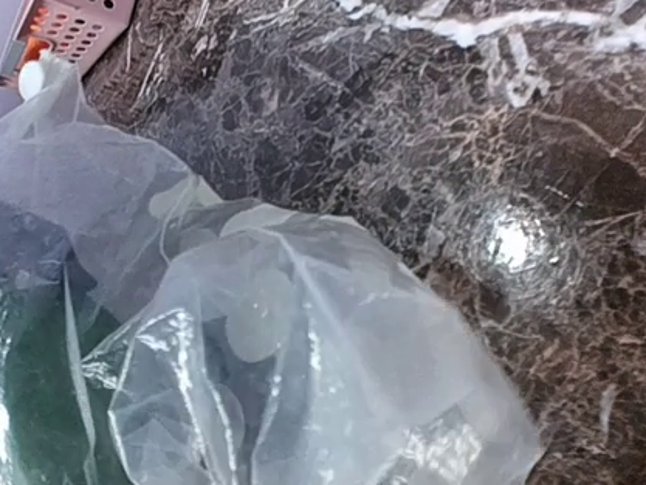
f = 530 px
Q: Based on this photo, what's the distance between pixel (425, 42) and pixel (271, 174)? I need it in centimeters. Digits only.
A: 7.1
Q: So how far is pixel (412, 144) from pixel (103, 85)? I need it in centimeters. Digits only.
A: 34.7
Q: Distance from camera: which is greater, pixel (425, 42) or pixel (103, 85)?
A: pixel (103, 85)
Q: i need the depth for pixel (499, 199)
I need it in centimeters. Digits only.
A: 11.4
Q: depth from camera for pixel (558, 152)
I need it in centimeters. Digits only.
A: 10.5
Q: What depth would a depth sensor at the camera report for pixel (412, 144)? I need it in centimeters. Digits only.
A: 13.7
